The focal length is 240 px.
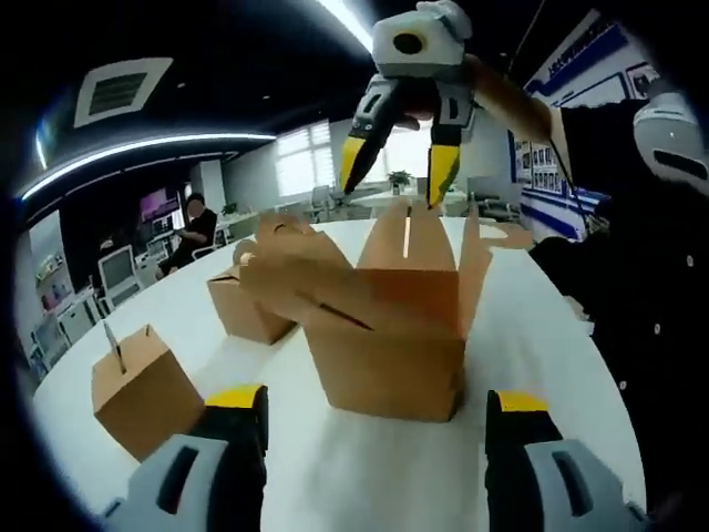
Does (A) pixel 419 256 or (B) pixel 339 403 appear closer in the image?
(B) pixel 339 403

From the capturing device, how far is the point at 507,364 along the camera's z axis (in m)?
0.186

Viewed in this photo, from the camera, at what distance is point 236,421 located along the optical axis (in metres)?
0.066

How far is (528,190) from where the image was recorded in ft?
8.649

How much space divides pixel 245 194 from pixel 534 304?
21.169 feet

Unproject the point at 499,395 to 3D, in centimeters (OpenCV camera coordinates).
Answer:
(6.1, 5.3, 9.1)

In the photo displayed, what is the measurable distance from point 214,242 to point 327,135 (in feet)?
11.681

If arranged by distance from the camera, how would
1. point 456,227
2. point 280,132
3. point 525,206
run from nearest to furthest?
point 456,227, point 525,206, point 280,132

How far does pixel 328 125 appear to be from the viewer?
408.0 centimetres

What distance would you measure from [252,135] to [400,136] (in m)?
3.111

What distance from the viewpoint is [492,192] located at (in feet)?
10.938

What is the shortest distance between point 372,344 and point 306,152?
5.420 metres

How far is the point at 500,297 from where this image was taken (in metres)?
0.295

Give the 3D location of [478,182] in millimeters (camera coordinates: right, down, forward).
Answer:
(1790, -1721, 3400)

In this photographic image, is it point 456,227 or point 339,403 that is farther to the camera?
point 456,227

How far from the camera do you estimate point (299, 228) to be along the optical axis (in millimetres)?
181

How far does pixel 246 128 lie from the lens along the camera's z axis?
3388mm

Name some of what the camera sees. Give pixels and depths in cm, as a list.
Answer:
- white table [332,476]: 11.5 cm
- opened brown paper box [387,333]: 12.3 cm
